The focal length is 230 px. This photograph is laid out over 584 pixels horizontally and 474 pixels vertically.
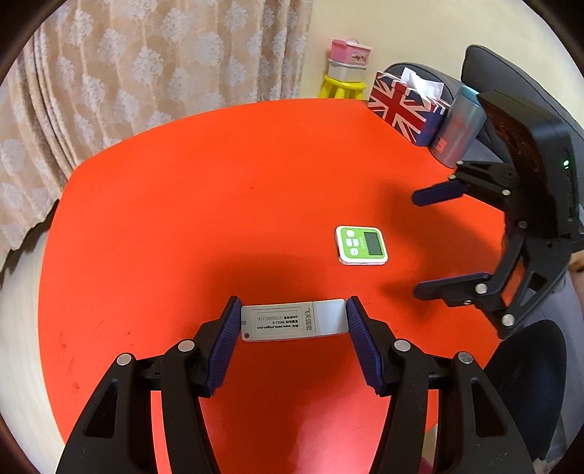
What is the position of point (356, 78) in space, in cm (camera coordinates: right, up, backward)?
(39.8, 109.0, -110.6)

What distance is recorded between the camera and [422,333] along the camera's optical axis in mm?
165

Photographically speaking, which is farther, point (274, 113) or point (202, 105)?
point (202, 105)

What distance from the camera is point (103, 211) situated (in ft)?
0.65

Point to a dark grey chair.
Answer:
(511,84)

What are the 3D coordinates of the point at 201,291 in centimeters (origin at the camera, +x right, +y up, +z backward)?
(-7.6, -3.6, -16.8)

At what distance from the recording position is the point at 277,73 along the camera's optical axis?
3.044ft

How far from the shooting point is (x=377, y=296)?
0.596ft

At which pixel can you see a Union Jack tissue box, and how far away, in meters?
[405, 106], 0.322 meters

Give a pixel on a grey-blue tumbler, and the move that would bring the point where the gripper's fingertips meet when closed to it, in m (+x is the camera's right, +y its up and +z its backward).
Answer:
[458,128], offset (0.280, 0.238, -0.135)

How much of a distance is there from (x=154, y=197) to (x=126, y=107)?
35.27 inches

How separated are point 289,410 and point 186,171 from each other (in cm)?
27.1

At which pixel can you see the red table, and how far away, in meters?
(219, 204), 0.218 meters

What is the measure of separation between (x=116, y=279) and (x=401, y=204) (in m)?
0.32

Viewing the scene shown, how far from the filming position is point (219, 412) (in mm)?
119

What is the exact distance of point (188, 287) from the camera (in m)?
0.17

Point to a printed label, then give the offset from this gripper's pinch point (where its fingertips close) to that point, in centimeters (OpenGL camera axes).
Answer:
(292, 322), offset (-0.1, -0.4, 1.8)

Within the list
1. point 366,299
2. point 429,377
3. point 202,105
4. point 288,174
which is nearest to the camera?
point 429,377

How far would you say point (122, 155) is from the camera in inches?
10.16

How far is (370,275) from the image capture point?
0.630 feet

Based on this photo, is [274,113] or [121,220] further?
[274,113]

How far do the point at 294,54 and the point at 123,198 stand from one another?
1.18 metres
